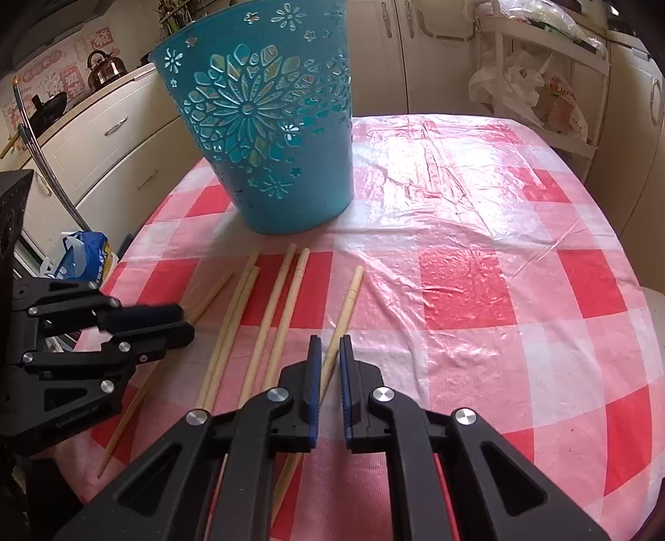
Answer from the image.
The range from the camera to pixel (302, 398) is 0.08 meters.
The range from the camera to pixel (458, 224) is 0.17 meters.
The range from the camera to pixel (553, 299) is 0.12 meters.
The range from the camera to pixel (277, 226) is 0.19 meters.
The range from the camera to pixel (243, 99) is 0.11 meters.
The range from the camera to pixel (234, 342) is 0.14 meters.
